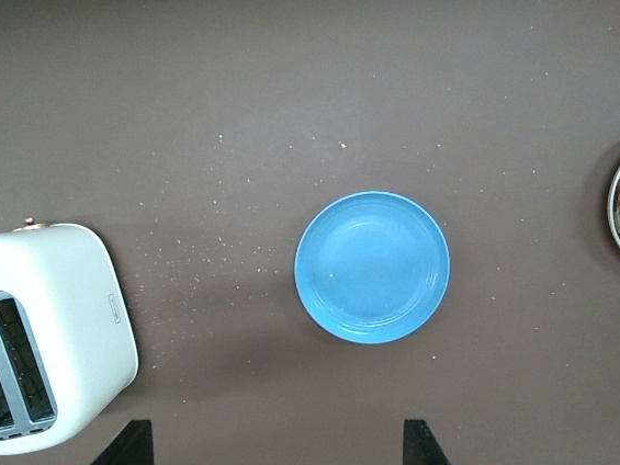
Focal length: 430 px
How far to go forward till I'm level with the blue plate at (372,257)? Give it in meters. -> Approximately 0.398 m.
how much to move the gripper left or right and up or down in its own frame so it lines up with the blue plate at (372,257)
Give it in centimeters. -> Right 9.6 cm, then up 4.2 cm.
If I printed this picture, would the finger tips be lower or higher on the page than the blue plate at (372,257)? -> Lower.
